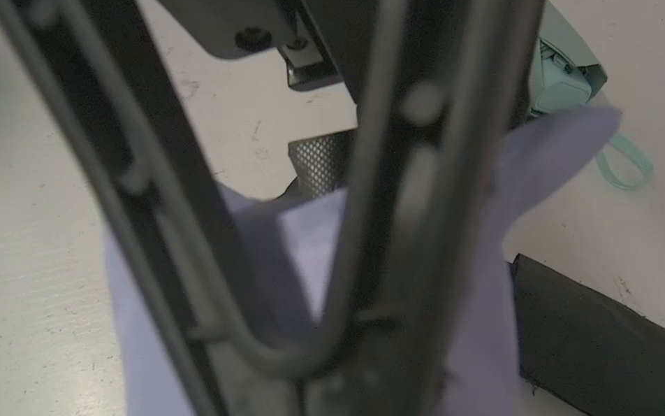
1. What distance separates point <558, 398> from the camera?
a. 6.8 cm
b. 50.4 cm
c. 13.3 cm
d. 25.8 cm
d
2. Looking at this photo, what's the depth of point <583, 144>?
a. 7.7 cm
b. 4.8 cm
a
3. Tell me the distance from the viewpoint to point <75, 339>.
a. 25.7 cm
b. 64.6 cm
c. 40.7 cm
a
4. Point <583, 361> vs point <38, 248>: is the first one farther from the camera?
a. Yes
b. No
b
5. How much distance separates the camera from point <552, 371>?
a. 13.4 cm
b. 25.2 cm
b
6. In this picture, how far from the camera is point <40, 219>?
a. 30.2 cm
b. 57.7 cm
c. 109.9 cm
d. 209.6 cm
a
